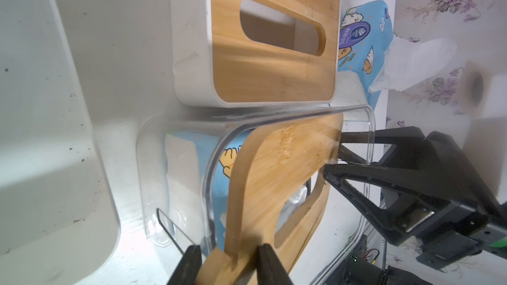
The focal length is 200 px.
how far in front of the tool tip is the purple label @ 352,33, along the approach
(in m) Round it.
0.27 m
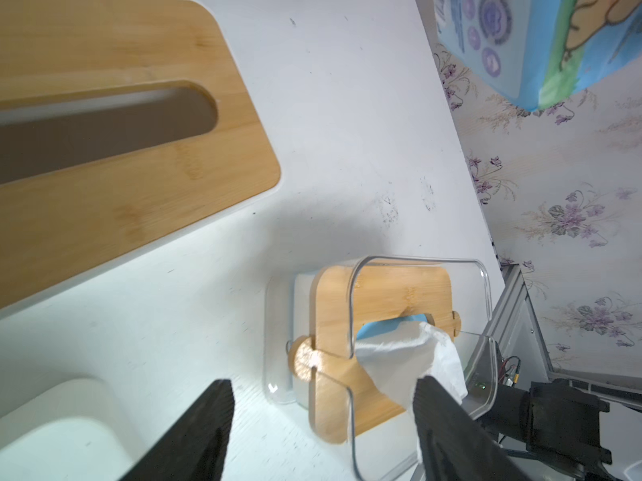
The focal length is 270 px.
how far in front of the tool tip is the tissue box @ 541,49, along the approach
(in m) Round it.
0.07 m
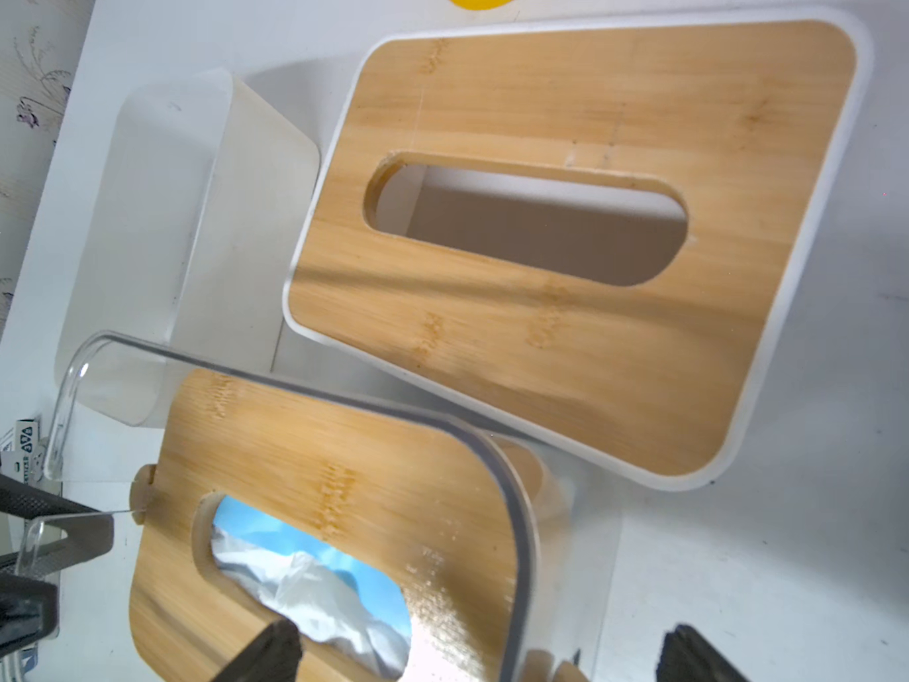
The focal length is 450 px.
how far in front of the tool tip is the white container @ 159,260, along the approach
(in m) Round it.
0.26 m
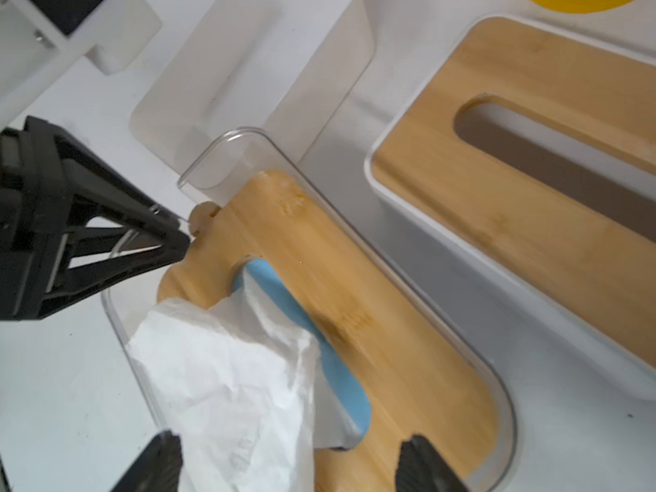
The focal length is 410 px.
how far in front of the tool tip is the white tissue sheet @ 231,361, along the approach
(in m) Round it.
0.07 m
